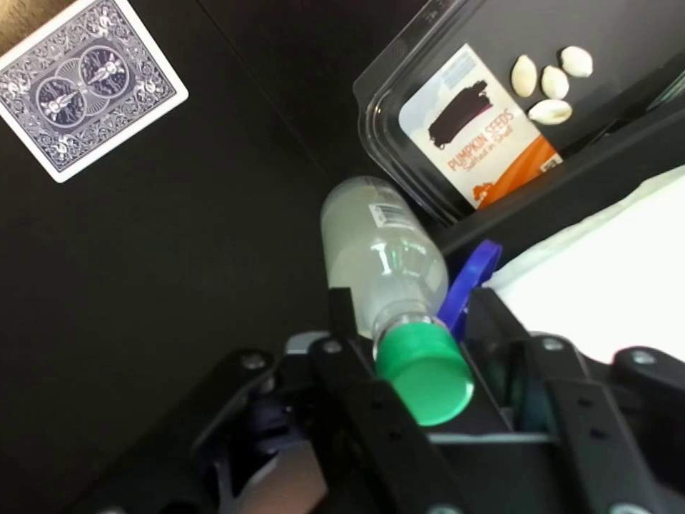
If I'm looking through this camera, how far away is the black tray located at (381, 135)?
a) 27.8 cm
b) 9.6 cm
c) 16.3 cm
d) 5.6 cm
a) 27.8 cm
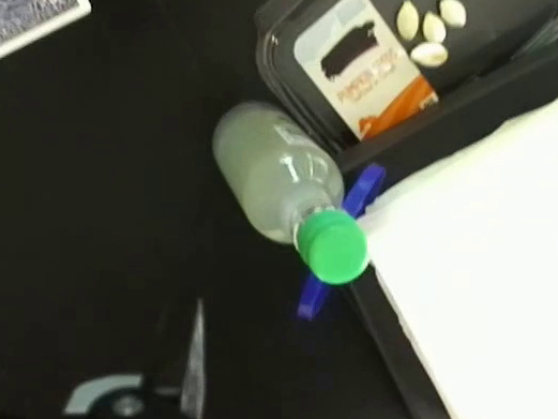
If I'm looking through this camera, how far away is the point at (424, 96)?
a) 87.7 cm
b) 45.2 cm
b) 45.2 cm
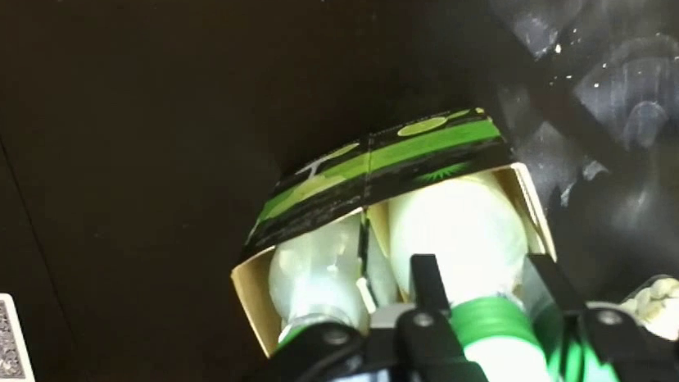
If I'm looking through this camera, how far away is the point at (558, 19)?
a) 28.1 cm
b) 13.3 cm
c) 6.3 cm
a) 28.1 cm
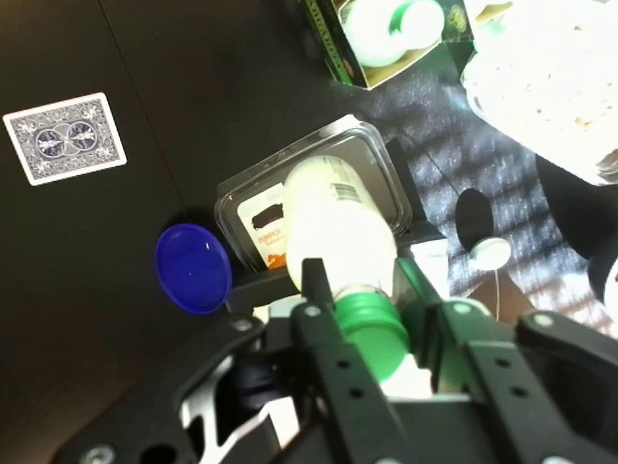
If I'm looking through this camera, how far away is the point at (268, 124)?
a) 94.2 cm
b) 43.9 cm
b) 43.9 cm
